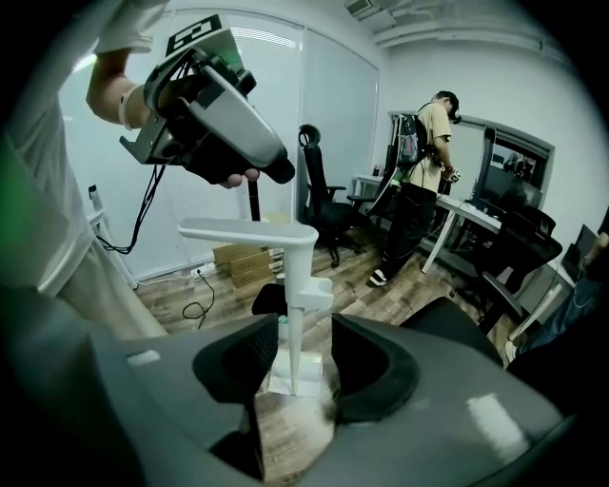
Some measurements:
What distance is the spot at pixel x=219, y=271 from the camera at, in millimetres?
1177 millimetres.
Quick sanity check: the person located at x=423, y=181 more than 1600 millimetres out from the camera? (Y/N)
N
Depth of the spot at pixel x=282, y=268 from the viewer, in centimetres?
Close to 120.1 centimetres.
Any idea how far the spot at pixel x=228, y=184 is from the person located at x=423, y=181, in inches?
About 46.1 inches.
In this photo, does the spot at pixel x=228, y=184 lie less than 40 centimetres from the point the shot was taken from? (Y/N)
Y
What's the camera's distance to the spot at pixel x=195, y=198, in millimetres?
1008 millimetres, roughly.
